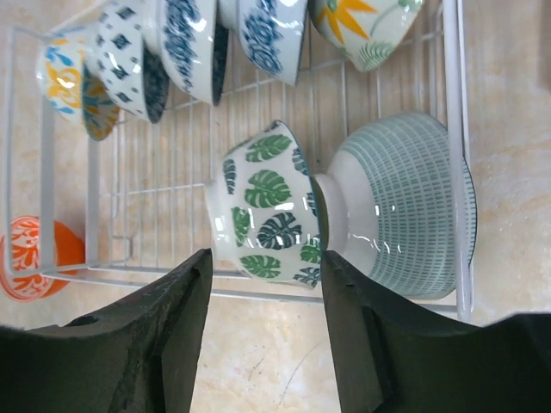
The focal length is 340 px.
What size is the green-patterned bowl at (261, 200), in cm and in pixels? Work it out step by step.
Real size ≈ 9.2 cm
Edges: (252, 137), (272, 282)
Size in pixels = √((272 - 252)² + (282 - 137)²) = 146 px
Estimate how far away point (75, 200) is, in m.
0.516
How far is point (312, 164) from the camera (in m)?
0.321
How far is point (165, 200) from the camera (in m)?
0.419
